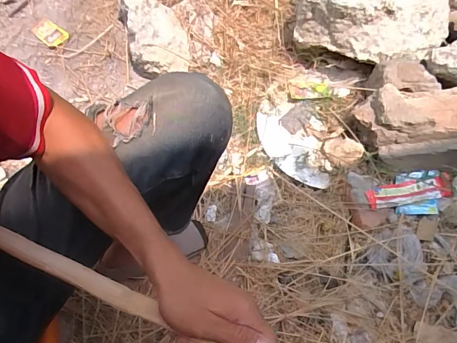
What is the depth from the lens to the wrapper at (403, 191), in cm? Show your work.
Opposite edges: (367, 200), (449, 183)
True span across the view: about 20.3 cm
Span in the image = sqrt((449 - 367)^2 + (200 - 183)^2) = 84 px
Focal length: about 370 px
Depth = focal length * true span / span in the image = 370 * 20.3 / 84 = 89.4 cm
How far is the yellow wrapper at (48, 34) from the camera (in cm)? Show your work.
Opposite edges: (37, 25), (63, 44)
True span across the view: about 9.5 cm
Span in the image = sqrt((63 - 37)^2 + (44 - 25)^2) = 32 px
Depth = focal length * true span / span in the image = 370 * 9.5 / 32 = 109.8 cm
